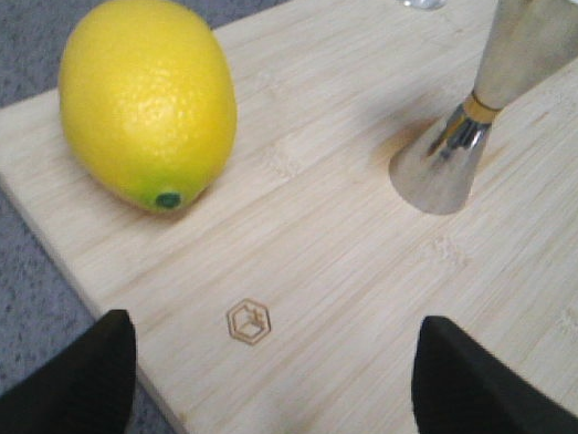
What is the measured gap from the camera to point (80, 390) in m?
0.084

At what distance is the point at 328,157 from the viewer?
264mm

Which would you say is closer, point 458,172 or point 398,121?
point 458,172

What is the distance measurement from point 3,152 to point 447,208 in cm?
19.7

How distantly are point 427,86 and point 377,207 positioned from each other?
0.327 feet

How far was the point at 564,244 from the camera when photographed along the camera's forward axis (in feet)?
0.886

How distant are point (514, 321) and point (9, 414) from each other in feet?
0.698

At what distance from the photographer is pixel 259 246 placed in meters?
0.227

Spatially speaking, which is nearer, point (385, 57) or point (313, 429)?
point (313, 429)

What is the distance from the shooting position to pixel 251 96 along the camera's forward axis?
0.900 ft

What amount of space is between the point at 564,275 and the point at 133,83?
0.209 m

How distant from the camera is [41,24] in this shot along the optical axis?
29.3 centimetres

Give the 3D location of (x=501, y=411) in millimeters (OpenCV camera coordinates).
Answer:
(31, 28, 82)

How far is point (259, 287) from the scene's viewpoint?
217mm

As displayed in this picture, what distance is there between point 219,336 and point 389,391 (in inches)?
2.62

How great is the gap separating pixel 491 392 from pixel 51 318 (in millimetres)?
174

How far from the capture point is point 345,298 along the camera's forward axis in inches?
8.81

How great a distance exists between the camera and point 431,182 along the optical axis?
9.95 inches

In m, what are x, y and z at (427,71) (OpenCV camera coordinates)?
(0.082, -0.086, 0.321)

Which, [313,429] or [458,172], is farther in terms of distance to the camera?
[458,172]

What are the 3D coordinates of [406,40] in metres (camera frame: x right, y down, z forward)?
(0.072, -0.108, 0.333)

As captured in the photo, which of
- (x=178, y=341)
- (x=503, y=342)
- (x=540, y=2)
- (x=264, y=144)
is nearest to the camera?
(x=540, y=2)

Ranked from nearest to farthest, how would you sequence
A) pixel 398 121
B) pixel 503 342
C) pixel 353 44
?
1. pixel 503 342
2. pixel 398 121
3. pixel 353 44
